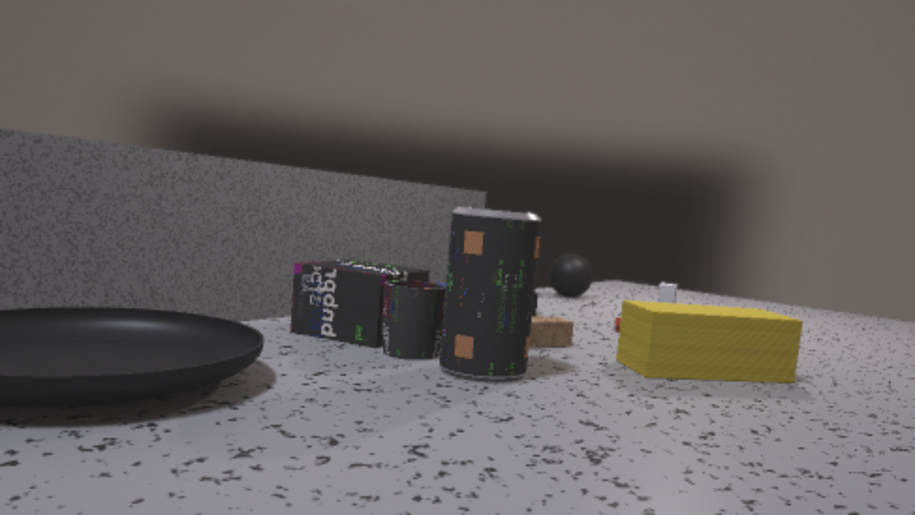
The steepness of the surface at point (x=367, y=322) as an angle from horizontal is 90°.
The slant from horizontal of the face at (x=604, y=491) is 0°.
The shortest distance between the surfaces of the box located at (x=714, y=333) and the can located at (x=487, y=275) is 10.1 cm.
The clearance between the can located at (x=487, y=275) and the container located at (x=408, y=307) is 1.4 cm.
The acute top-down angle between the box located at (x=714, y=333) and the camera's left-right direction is 10°.
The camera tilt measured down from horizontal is 4°.
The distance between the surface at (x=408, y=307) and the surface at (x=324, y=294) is 9.5 cm.
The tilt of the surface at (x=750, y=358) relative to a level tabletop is 90°.
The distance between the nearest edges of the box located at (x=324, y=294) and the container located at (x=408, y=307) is 0.5 cm.
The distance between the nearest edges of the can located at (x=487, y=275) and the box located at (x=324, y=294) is 6.8 cm.
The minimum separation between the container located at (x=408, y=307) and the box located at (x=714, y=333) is 15.7 cm.
